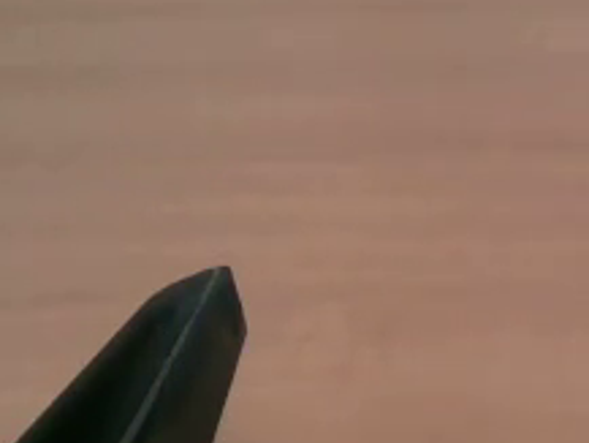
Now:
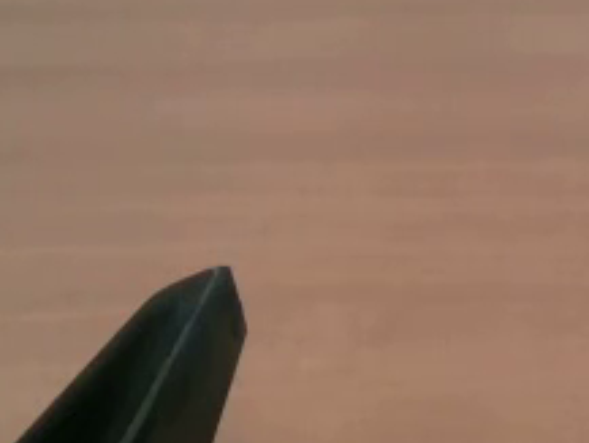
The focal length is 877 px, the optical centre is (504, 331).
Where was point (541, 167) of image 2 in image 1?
[542, 166]
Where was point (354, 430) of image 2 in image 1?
[354, 429]
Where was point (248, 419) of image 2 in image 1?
[249, 418]
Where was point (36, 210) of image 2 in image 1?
[38, 210]
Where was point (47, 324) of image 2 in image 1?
[48, 324]
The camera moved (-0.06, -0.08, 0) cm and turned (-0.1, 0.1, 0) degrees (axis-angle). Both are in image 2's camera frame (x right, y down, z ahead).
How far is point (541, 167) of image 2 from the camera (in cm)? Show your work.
Same point in image 1: (542, 166)
Lens distortion: small
With the camera's turn undone = (542, 166) rotated by (0.1, -0.1, 0) degrees = (540, 164)
Disparity in y = 164 - 167 = -3 px, too small to triangulate
Depth by eye: about 53.8 cm
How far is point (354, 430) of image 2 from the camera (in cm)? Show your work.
Same point in image 1: (354, 429)
Lens distortion: small
With the camera's turn undone = (354, 429) rotated by (0.1, -0.1, 0) degrees = (352, 427)
Disparity in y = 427 - 430 = -3 px, too small to triangulate
Depth by eye: about 39.2 cm
